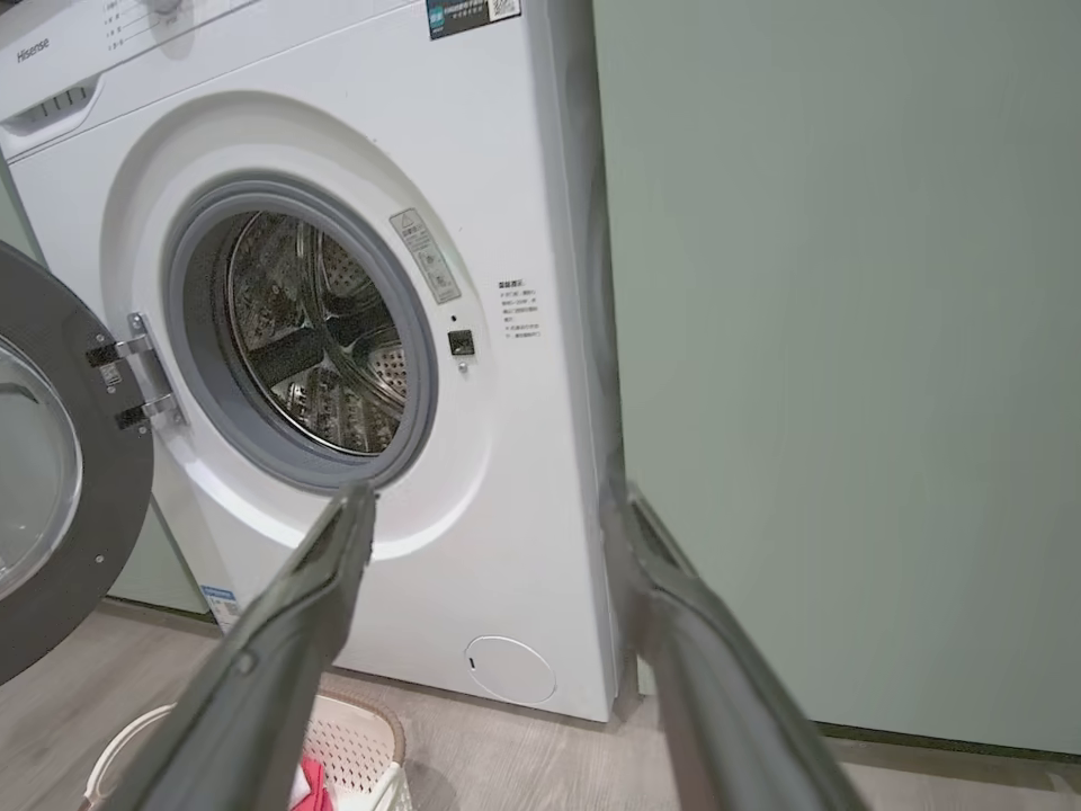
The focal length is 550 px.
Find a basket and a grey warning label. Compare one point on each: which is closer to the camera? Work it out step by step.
Basket: at (355, 730), depth ≈ 56.9 cm
Grey warning label: at (416, 234), depth ≈ 46.4 cm
Depths: 46.4 < 56.9
Closer: grey warning label
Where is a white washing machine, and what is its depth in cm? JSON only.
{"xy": [305, 165], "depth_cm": 47.2}
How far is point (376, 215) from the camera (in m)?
0.470
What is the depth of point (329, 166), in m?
0.466
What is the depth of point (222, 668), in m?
0.066
